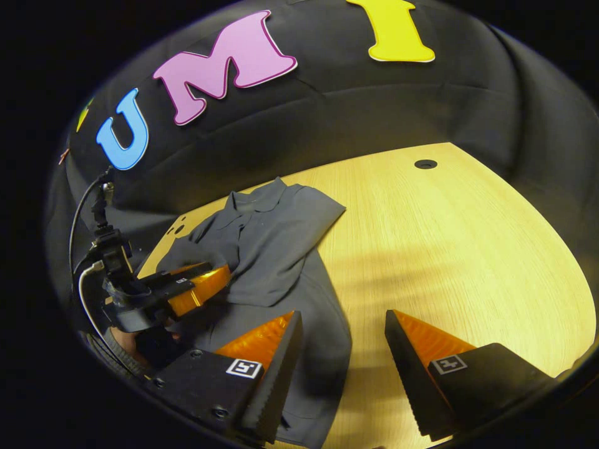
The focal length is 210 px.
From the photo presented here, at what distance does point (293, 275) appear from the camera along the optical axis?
10.33 inches

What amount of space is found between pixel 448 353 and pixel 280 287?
22.0 cm

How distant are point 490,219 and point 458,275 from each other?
0.416 ft

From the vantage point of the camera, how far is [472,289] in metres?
0.147

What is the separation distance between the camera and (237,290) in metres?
0.280

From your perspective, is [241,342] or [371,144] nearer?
[241,342]

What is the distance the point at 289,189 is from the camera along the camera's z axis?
48.8 centimetres

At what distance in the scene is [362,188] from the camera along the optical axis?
39.4cm

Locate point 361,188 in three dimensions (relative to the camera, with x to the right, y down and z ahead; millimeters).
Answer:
(127, -87, 394)

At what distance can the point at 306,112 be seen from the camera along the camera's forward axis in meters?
0.413

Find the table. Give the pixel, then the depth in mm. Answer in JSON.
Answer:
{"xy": [467, 249], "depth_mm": 186}

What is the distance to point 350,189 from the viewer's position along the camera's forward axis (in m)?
0.406

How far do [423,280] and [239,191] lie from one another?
0.629m

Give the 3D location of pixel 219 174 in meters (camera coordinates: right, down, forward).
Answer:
(-0.269, -0.182, 0.604)

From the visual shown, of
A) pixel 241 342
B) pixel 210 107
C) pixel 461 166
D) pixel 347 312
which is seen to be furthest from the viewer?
pixel 210 107

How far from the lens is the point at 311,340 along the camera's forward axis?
18.8cm

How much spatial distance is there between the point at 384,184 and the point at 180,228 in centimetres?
73.8

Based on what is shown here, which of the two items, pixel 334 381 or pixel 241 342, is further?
pixel 334 381
